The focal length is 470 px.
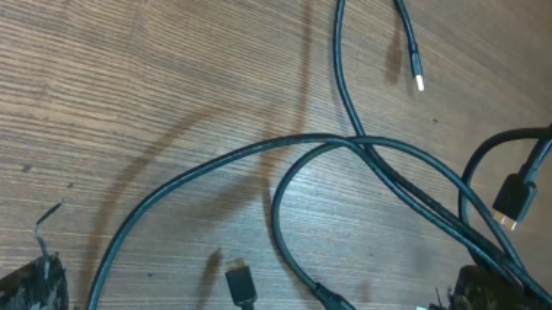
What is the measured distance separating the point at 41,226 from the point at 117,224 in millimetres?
39

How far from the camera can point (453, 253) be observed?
1.520ft

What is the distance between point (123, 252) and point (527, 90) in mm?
454

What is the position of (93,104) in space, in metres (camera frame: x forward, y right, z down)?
(0.245, -0.096, -0.027)

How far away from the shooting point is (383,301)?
16.11 inches

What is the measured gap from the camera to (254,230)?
1.045ft

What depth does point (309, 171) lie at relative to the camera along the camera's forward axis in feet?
1.117

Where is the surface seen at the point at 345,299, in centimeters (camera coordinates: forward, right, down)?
(37.9, 5.4, 11.2)

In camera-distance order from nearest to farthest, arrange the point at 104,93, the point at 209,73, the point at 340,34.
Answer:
the point at 104,93 → the point at 209,73 → the point at 340,34

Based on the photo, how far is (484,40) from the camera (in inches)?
17.87

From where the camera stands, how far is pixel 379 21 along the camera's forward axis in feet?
1.195

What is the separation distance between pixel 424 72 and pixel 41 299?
37.4cm

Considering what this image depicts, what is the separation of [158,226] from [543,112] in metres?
0.468

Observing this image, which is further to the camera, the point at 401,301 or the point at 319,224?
the point at 401,301

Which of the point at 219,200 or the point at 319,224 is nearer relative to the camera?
the point at 219,200

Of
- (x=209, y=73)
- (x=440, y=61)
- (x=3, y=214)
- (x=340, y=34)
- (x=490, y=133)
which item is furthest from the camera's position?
(x=490, y=133)

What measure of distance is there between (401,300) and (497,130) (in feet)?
0.661

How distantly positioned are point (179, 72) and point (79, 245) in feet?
0.358

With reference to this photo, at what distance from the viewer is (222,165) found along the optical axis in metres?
0.291

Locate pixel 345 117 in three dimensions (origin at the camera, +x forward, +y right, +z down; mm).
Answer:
(356, 52, -29)

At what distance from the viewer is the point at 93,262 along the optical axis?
0.257m

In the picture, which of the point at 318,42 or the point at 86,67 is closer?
the point at 86,67

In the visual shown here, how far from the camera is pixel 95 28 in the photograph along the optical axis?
240mm
